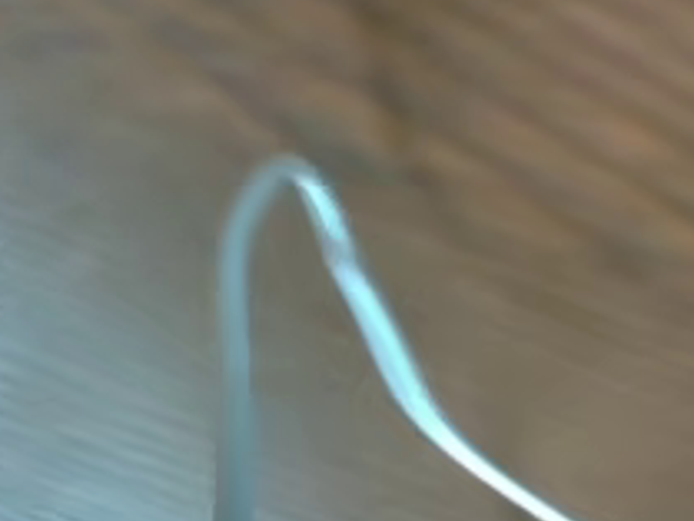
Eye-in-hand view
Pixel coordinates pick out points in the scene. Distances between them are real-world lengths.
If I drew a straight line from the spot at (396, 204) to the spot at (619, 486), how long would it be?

~10.6 centimetres

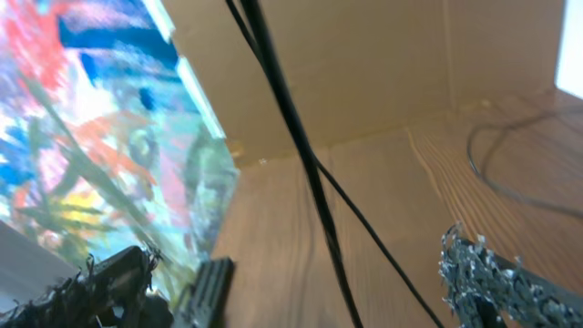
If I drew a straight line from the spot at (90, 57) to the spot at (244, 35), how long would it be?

~41.3 centimetres

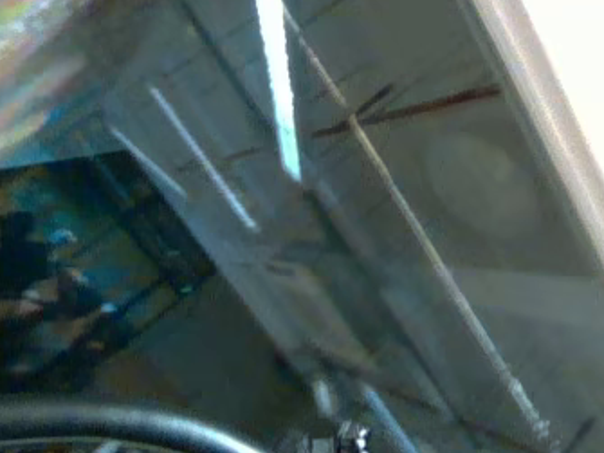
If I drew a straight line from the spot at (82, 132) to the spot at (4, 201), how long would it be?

~58.5 centimetres

